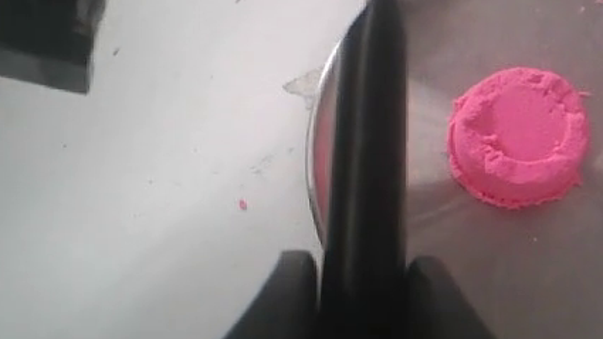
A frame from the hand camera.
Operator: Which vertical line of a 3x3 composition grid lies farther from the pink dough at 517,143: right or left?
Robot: Left.
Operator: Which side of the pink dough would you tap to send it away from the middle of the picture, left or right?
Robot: Left.
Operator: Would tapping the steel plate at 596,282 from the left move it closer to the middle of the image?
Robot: No.
